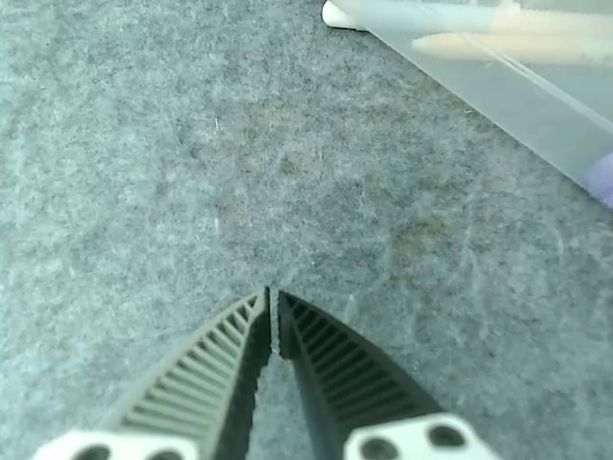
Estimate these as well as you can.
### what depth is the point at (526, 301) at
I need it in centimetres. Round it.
About 16 centimetres.

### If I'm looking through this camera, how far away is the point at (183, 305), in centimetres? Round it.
About 15 centimetres.

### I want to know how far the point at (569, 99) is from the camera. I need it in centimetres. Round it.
About 18 centimetres.

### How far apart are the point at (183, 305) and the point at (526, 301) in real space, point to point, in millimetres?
About 123 millimetres.

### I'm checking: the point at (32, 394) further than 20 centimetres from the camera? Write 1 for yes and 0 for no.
0

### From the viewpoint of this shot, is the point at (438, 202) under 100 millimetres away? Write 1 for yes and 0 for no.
0

